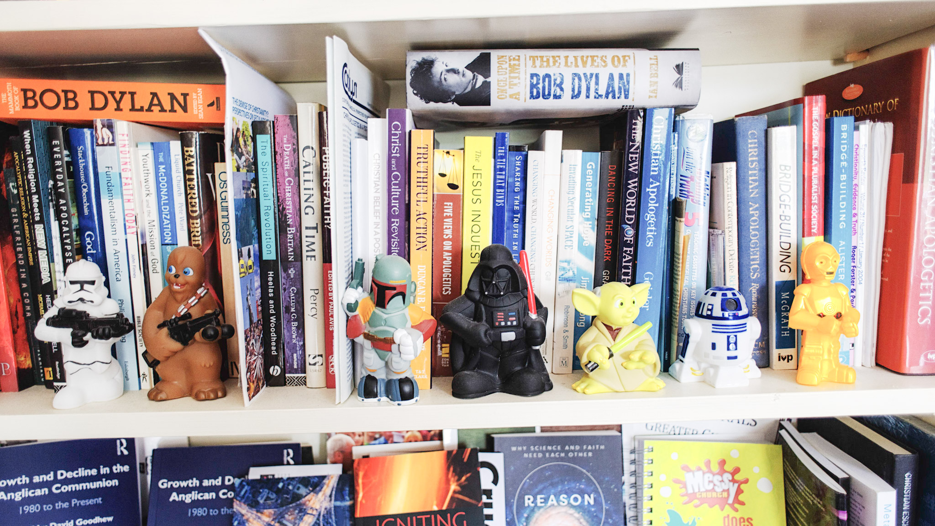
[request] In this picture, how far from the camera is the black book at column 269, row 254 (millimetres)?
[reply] Close to 465 millimetres.
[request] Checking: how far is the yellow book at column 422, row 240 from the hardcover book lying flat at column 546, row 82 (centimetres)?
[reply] Estimated: 16.5 centimetres.
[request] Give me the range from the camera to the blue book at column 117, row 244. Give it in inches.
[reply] Approximately 18.2 inches.
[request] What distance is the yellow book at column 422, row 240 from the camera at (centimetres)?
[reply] Its depth is about 46.8 centimetres.
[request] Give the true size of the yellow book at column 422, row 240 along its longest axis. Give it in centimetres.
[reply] 21.1 centimetres, roughly.
